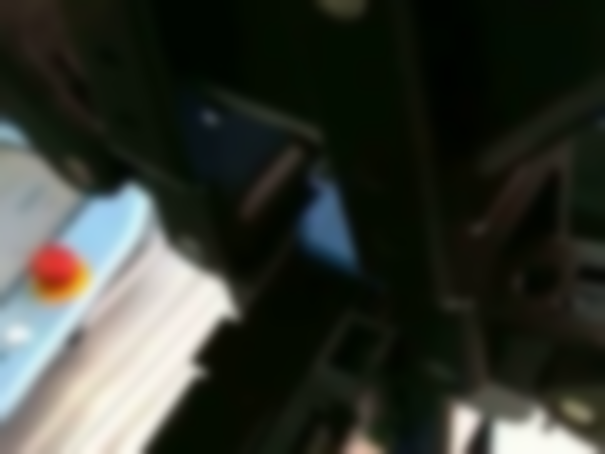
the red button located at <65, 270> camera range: 21 inches
